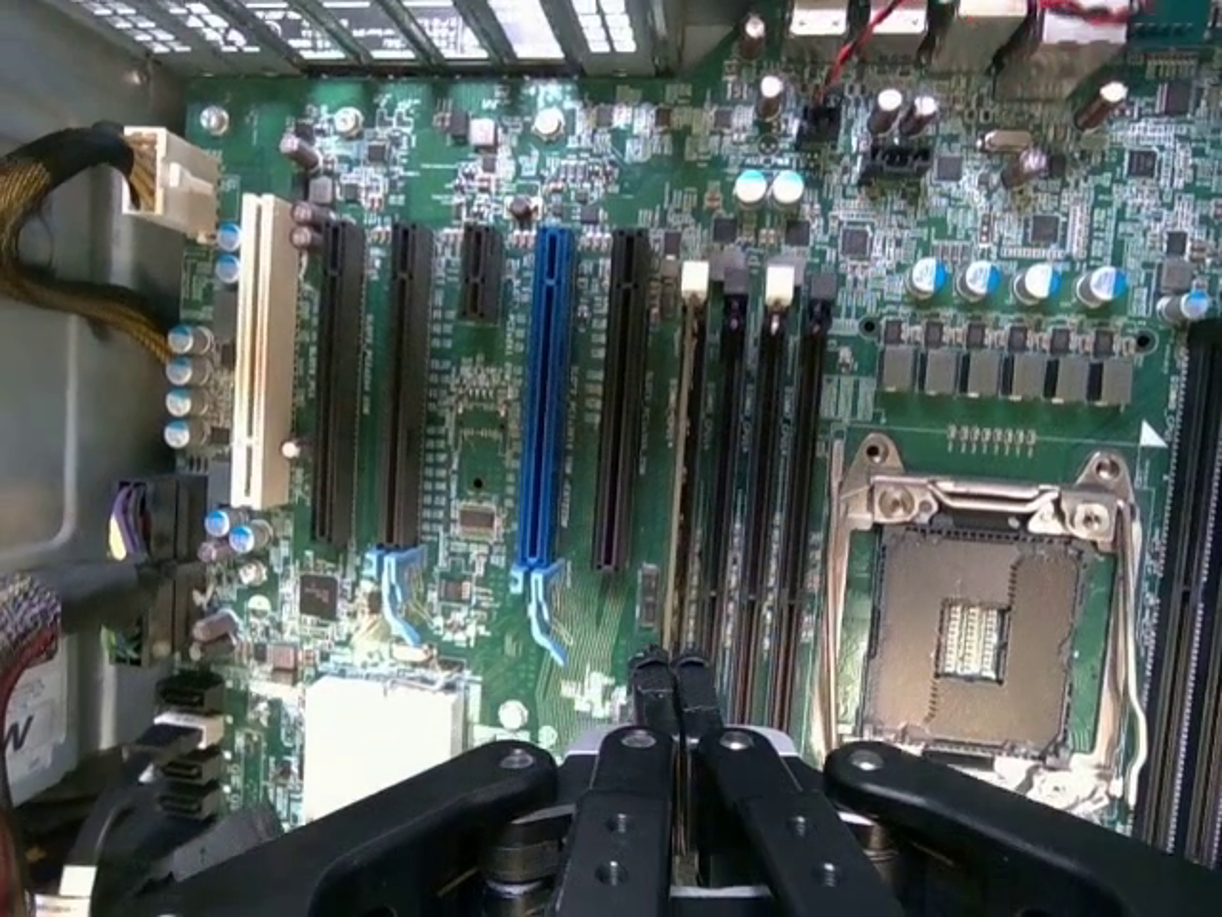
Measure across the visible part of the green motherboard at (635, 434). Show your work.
Real span ≈ 23.6 cm
Opposite edges: (294, 432), (1175, 438)
Span in the image = √((1175 − 294)² + (438 − 432)²) = 881 px
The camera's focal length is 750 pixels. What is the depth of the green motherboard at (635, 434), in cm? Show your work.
Depth = focal length × real span / span in the image = 750 × 23.6 / 881 = 20.1 cm
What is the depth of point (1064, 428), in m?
0.19
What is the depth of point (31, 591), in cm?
15.4
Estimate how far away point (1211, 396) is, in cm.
18.1
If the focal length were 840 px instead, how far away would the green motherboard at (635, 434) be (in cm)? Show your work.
Depth = focal length × real span / span in the image = 840 × 23.6 / 881 = 22.5 cm
